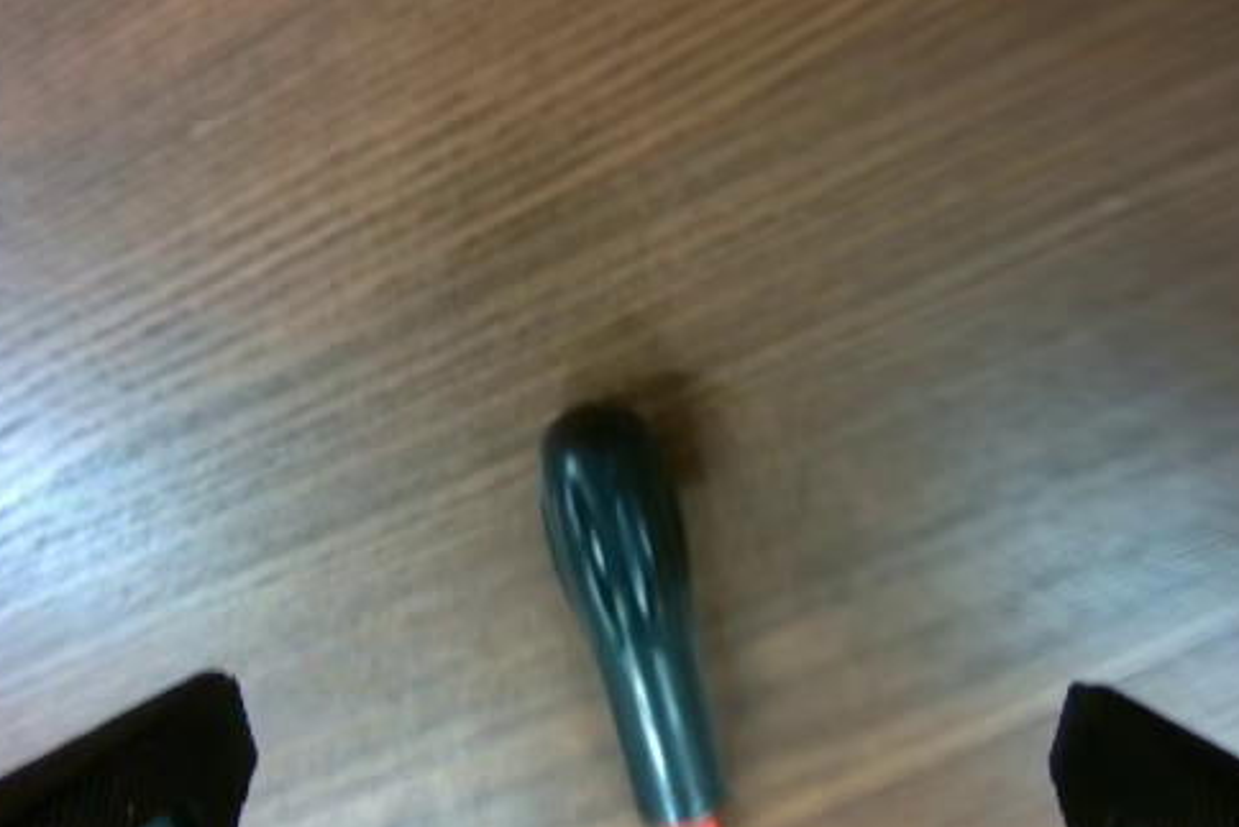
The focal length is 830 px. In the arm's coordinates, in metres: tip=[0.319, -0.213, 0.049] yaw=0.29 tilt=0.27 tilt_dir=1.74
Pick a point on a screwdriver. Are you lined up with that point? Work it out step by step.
Screwdriver: at (615, 531)
Spot straight below the gripper: (641, 582)
Offset right in the image ≈ -0.004 m
Offset up in the image ≈ 0.008 m
Image right, in the arm's axes = (cos(yaw), sin(yaw)) = (cos(0.29), sin(0.29)) = (0.958, 0.286)
Image up, in the arm's axes = (-sin(yaw), cos(yaw)) = (-0.286, 0.958)
Move = offset right × image right + offset up × image up = -0.004 × (0.958, 0.286) + 0.008 × (-0.286, 0.958) = (-0.006, 0.007) m
Target = tip + move = (0.319, -0.213) + (-0.006, 0.007) = (0.313, -0.206) m
Distance to move = √((-0.006)² + 0.007²) = 0.009 m
Lined up (within 0.02 m)? 0.009 < 0.02, so yes
